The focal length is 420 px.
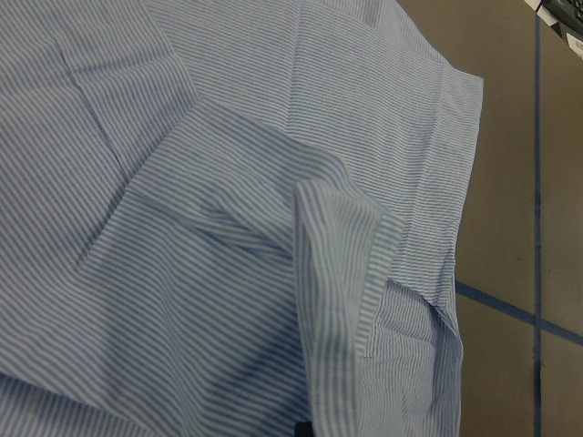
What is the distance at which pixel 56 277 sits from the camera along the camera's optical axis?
0.187 meters

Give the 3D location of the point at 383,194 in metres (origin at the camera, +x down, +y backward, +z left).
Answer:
(-0.020, -0.311, -0.068)

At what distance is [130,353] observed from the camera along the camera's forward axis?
0.192 meters

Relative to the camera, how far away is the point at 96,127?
212mm

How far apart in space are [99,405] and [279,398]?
7.8 cm

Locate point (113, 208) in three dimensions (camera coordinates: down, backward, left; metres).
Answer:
(-0.006, -0.207, 0.087)

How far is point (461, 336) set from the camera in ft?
1.104

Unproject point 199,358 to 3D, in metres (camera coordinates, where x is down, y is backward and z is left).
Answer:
(0.061, -0.187, 0.041)

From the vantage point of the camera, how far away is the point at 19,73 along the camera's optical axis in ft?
0.645

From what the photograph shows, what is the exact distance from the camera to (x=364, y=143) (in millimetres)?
310

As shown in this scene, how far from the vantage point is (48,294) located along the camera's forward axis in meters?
0.184

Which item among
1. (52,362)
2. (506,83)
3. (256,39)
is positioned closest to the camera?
(52,362)

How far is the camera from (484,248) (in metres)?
0.376

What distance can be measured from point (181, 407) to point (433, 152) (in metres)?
0.269

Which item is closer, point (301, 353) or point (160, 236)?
point (301, 353)

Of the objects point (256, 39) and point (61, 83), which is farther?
point (256, 39)

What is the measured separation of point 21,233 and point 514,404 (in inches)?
14.92

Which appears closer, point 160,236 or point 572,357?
point 160,236

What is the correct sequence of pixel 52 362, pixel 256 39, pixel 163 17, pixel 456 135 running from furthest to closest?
pixel 456 135 > pixel 256 39 > pixel 163 17 > pixel 52 362

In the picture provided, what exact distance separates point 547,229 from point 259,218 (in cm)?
37.2

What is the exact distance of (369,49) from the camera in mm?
336

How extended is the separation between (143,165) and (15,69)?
7.0cm

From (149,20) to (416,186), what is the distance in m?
0.218
